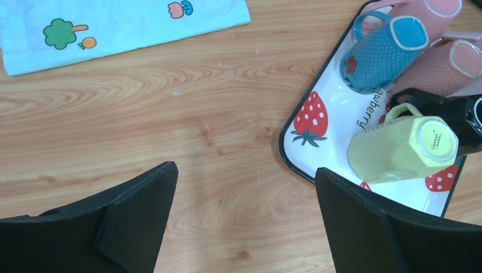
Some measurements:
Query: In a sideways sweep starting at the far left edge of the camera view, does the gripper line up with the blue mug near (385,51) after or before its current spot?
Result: after
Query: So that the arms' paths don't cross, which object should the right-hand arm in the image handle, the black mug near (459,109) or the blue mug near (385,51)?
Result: the black mug
